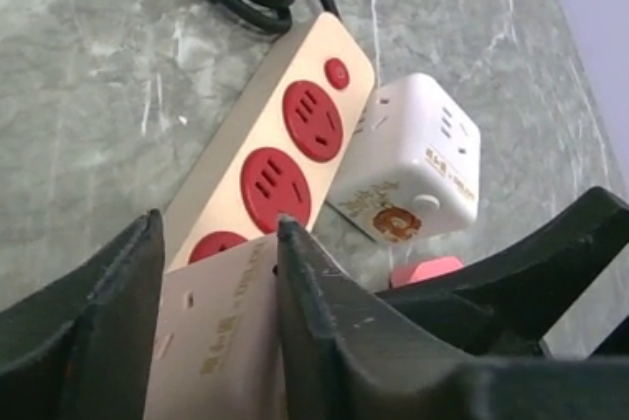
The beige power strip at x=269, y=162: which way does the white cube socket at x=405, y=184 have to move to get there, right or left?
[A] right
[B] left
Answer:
B
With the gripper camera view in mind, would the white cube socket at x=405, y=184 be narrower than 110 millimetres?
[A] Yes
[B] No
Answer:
A
